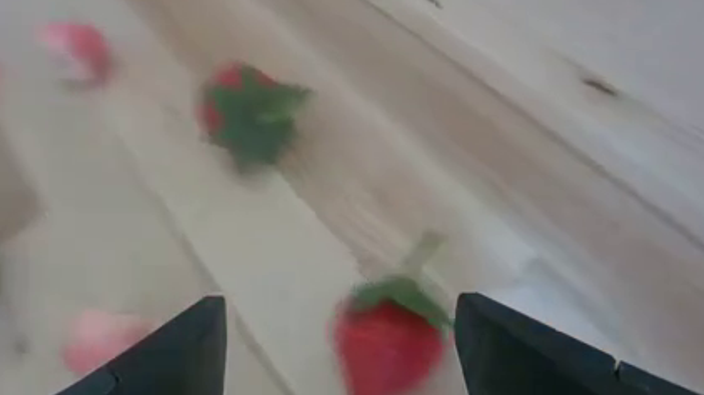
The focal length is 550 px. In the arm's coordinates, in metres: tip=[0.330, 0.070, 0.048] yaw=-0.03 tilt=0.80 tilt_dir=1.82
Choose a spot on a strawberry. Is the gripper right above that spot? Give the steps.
Strawberry: at (389, 342)
Where the gripper would land: (376, 351)
Gap right in the image ≈ 0.003 m
Gap up in the image ≈ 0.002 m
Image right, in the arm's axes = (cos(yaw), sin(yaw)) = (cos(-0.03), sin(-0.03)) = (1.000, -0.030)
Image up, in the arm's axes = (-sin(yaw), cos(yaw)) = (0.030, 1.000)
Move = gap right × image right + gap up × image up = 0.003 × (1.000, -0.030) + 0.002 × (0.030, 1.000) = (0.003, 0.002) m
Target = tip + move = (0.330, 0.070) + (0.003, 0.002) = (0.333, 0.072) m
Length of the move = √(0.003² + 0.002²) = 0.004 m
Lined up (within 0.02 m)? 0.004 < 0.02, so yes
